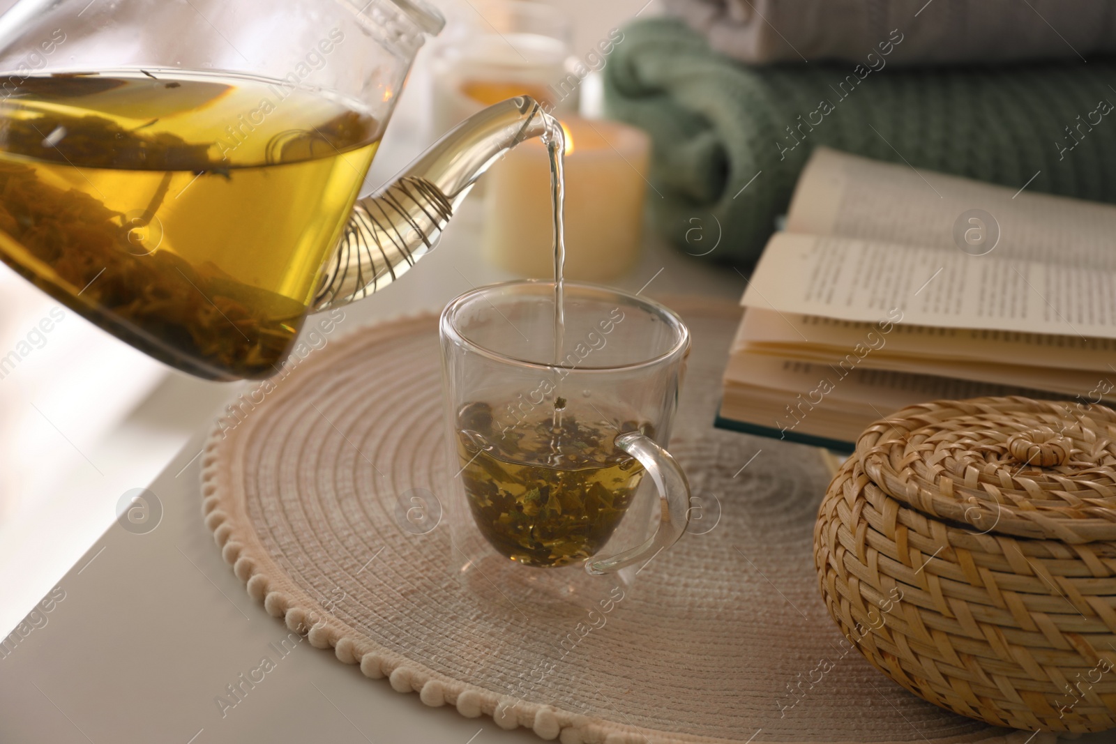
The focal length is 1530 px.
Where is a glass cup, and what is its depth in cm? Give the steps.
Position in the image: (563, 434)
Edge pixels: (552, 282), (567, 595)
Apparent size = √((567 − 552)² + (595 − 282)²) = 313 px
Actual size ≈ 9.8 cm
Distance from the camera = focal length × actual size ÷ apparent size = 1530 × 9.8 ÷ 313 = 47.9 cm
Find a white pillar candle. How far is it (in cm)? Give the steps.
Position in the image: (586, 203)
Edge pixels: (487, 256), (649, 148)
Apparent size = √((649 − 487)² + (256 − 148)²) = 195 px
Actual size ≈ 9.0 cm
Distance from the camera = focal length × actual size ÷ apparent size = 1530 × 9.0 ÷ 195 = 70.6 cm
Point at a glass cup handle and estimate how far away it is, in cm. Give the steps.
Position in the image: (667, 503)
Edge pixels: (637, 561), (665, 450)
Apparent size = √((665 − 637)² + (561 − 450)²) = 114 px
Actual size ≈ 3.4 cm
Distance from the camera = focal length × actual size ÷ apparent size = 1530 × 3.4 ÷ 114 = 45.6 cm
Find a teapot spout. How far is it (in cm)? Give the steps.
Position in the image: (422, 201)
Edge pixels: (310, 310), (531, 98)
Apparent size = √((531 − 310)² + (310 − 98)²) = 306 px
Actual size ≈ 9.9 cm
Distance from the camera = focal length × actual size ÷ apparent size = 1530 × 9.9 ÷ 306 = 49.5 cm
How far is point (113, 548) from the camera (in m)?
0.49
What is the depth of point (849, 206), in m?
0.67
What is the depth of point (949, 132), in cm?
70.9
